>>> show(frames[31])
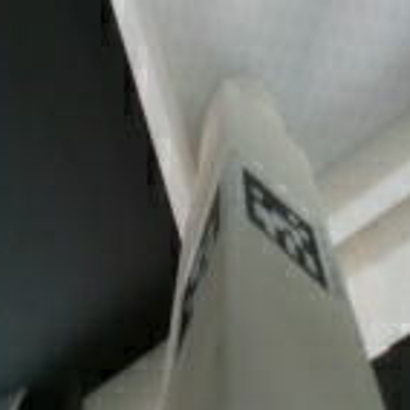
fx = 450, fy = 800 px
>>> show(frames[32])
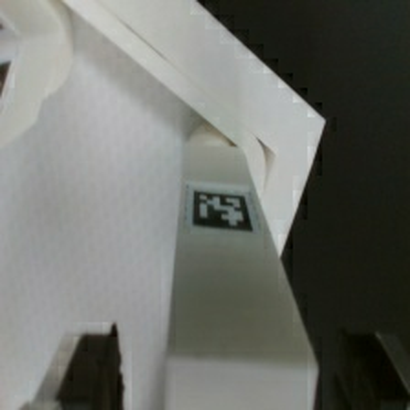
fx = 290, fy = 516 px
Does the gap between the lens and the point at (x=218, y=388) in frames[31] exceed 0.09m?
no

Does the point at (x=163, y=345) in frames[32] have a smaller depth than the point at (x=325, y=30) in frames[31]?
no

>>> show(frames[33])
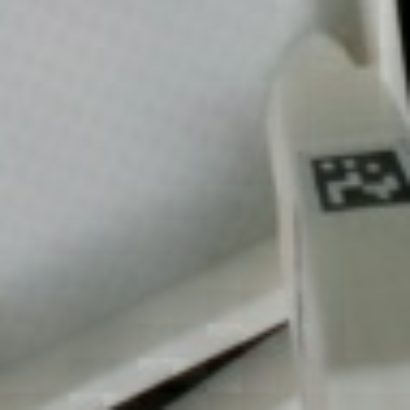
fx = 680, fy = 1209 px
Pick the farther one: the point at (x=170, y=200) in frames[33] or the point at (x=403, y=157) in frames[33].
the point at (x=170, y=200) in frames[33]

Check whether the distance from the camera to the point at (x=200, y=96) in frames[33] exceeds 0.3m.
no

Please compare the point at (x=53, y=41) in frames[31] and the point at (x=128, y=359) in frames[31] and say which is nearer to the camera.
the point at (x=53, y=41) in frames[31]

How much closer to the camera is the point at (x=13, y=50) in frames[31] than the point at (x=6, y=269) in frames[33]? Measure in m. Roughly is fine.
0.06m

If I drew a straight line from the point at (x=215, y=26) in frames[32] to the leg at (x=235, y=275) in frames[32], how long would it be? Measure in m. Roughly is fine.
0.09m

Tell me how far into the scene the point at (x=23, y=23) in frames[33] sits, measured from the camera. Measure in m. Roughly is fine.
0.23m

